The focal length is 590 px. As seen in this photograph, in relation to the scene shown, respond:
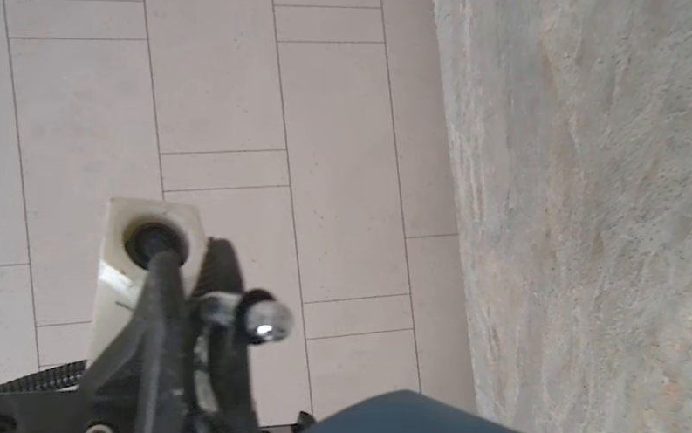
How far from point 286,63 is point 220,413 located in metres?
0.62

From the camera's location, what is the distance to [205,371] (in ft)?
0.41

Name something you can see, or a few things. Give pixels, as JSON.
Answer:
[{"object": "bright steel hoop", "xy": [207, 352]}]

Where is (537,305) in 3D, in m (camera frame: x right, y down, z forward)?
(0.145, 0.064, 0.425)

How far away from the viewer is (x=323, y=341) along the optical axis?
64.3 cm

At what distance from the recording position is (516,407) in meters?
0.47

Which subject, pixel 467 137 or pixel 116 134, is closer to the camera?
pixel 467 137

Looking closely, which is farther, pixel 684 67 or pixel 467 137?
pixel 467 137

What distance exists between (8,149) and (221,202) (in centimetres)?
20.5

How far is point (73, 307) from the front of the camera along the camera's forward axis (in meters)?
0.63

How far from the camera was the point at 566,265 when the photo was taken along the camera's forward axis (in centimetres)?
38.4

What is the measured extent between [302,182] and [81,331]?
26.7 cm

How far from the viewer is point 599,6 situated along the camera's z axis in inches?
13.74

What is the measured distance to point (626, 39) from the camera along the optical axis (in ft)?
1.05

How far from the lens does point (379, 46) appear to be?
0.73 metres

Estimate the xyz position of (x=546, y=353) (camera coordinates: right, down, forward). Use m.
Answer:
(0.149, 0.095, 0.412)

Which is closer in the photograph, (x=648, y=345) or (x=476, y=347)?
(x=648, y=345)

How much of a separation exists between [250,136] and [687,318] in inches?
20.42
